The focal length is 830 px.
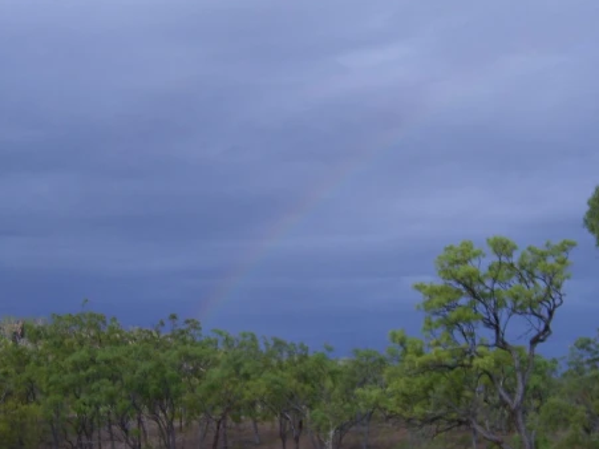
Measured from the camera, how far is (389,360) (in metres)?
58.7

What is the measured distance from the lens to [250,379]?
52982 millimetres

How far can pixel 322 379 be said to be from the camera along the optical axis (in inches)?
2210

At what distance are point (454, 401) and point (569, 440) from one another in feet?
67.4

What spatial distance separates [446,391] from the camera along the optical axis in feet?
91.3

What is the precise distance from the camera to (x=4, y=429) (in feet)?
121

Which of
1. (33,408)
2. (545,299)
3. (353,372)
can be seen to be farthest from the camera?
(353,372)

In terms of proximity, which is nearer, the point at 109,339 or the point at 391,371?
the point at 391,371

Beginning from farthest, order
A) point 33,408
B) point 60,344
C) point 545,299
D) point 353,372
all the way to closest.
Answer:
point 353,372, point 60,344, point 33,408, point 545,299

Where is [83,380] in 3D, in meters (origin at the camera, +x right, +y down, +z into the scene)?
(-10.40, 7.50, 39.50)

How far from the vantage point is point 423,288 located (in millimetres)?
27524

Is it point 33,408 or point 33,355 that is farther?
point 33,355

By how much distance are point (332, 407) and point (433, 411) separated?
74.6 feet

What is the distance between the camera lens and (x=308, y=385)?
53535mm

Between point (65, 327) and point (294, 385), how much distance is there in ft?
59.0

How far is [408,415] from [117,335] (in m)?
35.7

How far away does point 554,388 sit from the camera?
59637mm

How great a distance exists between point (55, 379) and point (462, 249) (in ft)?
74.1

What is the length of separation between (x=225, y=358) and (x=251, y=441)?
3014 centimetres

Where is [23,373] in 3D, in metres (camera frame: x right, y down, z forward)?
(-16.36, 8.85, 48.71)

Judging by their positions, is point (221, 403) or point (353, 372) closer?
point (221, 403)

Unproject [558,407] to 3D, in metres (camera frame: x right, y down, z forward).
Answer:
(15.22, 10.74, 48.42)

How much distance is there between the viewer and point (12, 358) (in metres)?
53.1
